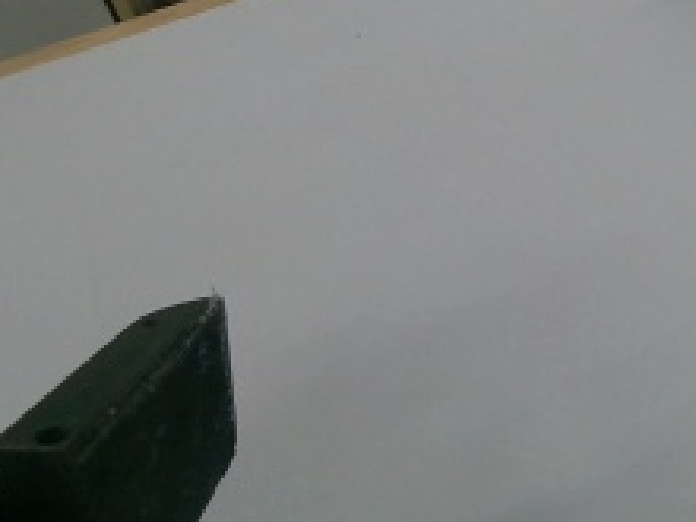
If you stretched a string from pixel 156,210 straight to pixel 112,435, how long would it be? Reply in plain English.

About 18.5cm.

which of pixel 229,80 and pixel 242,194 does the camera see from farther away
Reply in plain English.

Pixel 229,80 is the more distant one.

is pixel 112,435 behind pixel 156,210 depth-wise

no

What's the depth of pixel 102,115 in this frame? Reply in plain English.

30.6cm from the camera.

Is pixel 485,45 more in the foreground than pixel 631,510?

no

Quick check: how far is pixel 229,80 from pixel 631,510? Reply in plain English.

About 23.8cm.

